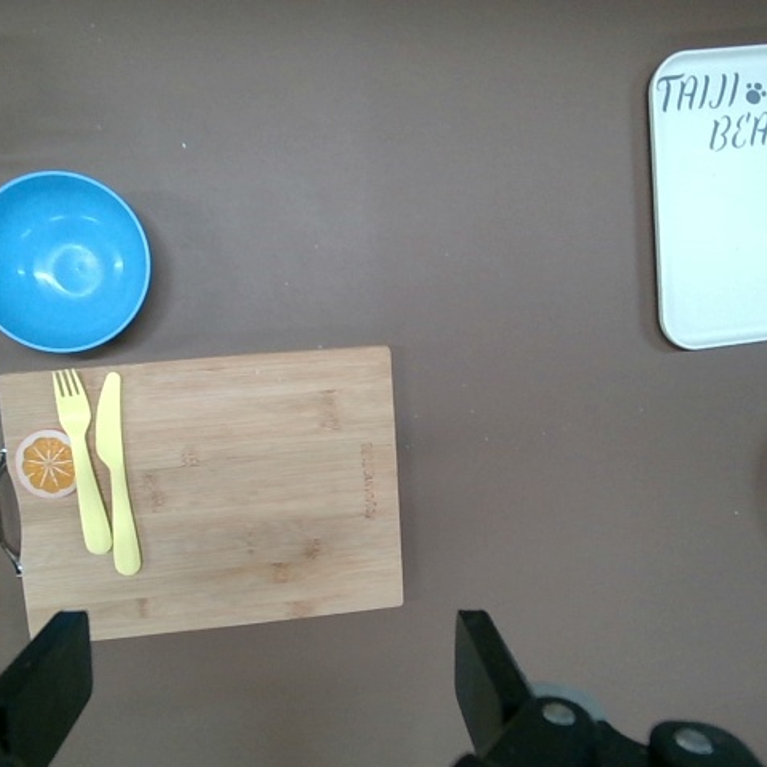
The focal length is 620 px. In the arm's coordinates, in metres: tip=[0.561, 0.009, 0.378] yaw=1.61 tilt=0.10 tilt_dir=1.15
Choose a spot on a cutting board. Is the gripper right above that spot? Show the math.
Cutting board: pixel (264, 454)
Going straight down, the gripper lands at: (261, 406)
Offset right in the picture ≈ 0.001 m
Offset up in the picture ≈ -0.041 m
Picture right, in the arm's axes = (cos(yaw), sin(yaw)) = (cos(1.61), sin(1.61)) = (-0.039, 0.999)
Picture up, in the arm's axes = (-sin(yaw), cos(yaw)) = (-0.999, -0.039)
Move = offset right × picture right + offset up × picture up = 0.001 × (-0.039, 0.999) + (-0.041) × (-0.999, -0.039) = (0.041, 0.003) m
Target = tip + move = (0.561, 0.009) + (0.041, 0.003) = (0.602, 0.012) m
Distance to move = √(0.041² + 0.003²) = 0.041 m
Lined up (within 0.02 m)? 0.041 ≥ 0.02, so no
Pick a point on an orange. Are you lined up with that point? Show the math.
Orange: pixel (43, 462)
Going straight down, the gripper lands at: (261, 406)
Offset right in the picture ≈ -0.181 m
Offset up in the picture ≈ -0.040 m
Picture right, in the arm's axes = (cos(yaw), sin(yaw)) = (cos(1.61), sin(1.61)) = (-0.039, 0.999)
Picture up, in the arm's axes = (-sin(yaw), cos(yaw)) = (-0.999, -0.039)
Move = offset right × picture right + offset up × picture up = -0.181 × (-0.039, 0.999) + (-0.040) × (-0.999, -0.039) = (0.047, -0.179) m
Target = tip + move = (0.561, 0.009) + (0.047, -0.179) = (0.608, -0.170) m
Distance to move = √(0.047² + (-0.179)²) = 0.185 m
Lined up (within 0.02 m)? 0.185 ≥ 0.02, so no
